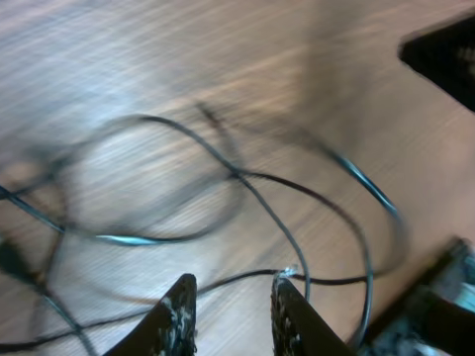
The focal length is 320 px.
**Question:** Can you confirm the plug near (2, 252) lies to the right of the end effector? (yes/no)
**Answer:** No

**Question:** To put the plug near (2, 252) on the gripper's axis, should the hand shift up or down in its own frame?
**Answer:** Down

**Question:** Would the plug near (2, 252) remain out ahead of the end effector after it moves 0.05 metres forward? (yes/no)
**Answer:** Yes

